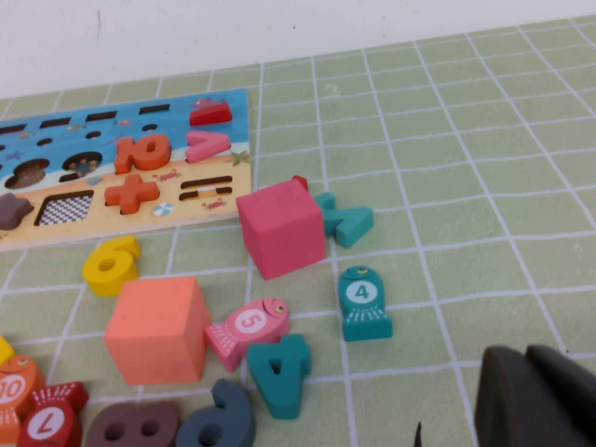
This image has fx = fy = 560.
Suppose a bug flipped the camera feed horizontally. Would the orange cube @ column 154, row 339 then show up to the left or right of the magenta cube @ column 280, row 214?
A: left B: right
B
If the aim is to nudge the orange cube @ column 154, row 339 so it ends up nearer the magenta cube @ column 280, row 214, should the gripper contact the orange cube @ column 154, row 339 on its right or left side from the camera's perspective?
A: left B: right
A
